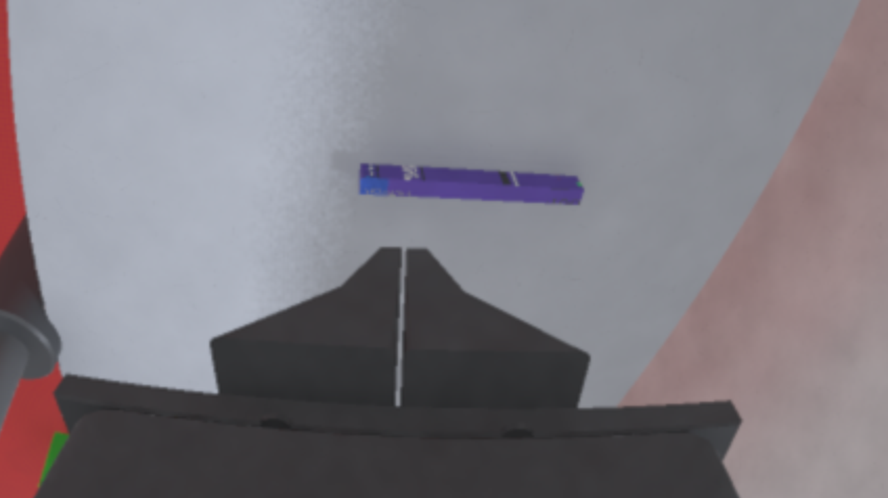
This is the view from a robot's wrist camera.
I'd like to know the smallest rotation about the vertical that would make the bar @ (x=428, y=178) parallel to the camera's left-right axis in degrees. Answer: 9°
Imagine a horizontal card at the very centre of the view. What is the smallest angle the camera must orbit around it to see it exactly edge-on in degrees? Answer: 49°
